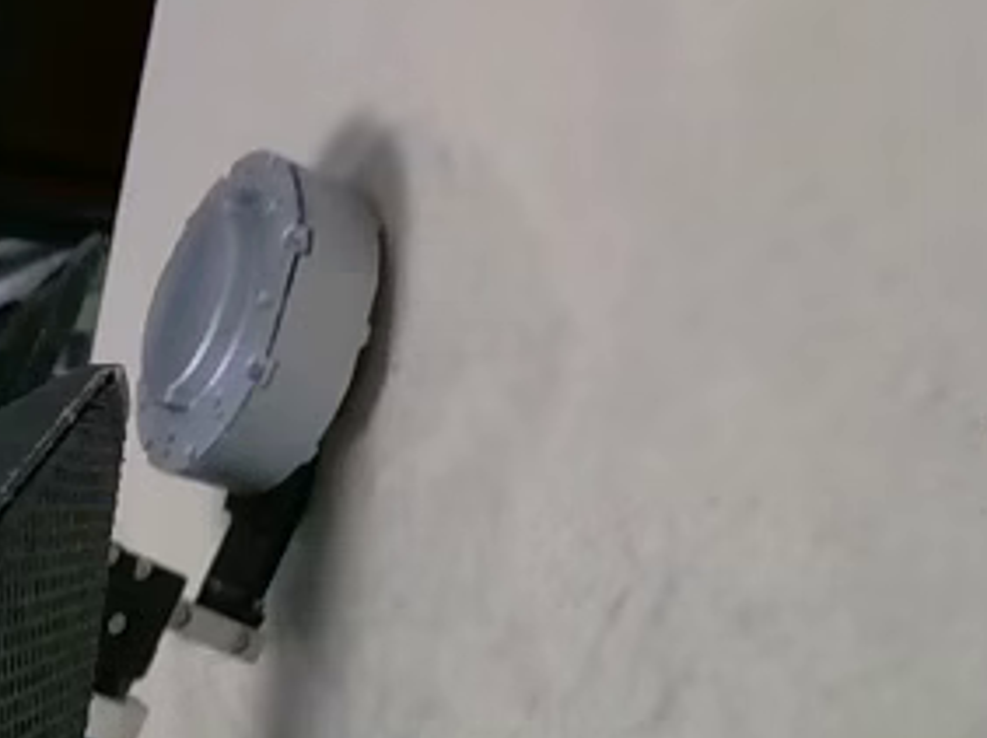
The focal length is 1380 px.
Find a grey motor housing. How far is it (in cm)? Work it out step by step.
Pixel: (260, 320)
Endpoints: (199, 476), (316, 172)
Size in pixels = sqrt((316 - 199)^2 + (476 - 172)^2) = 326 px
Real size ≈ 8.4 cm
Distance = focal length * real size / size in pixels = 1380 * 8.4 / 326 = 35.6 cm
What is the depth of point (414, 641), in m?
0.280
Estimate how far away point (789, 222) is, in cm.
20.1
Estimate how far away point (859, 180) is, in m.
0.188
